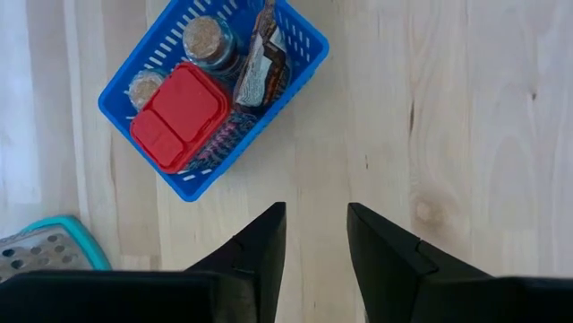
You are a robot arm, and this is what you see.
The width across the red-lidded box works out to 65 mm.
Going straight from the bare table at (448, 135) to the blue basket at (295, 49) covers 141 mm.
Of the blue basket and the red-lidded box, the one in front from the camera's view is the red-lidded box.
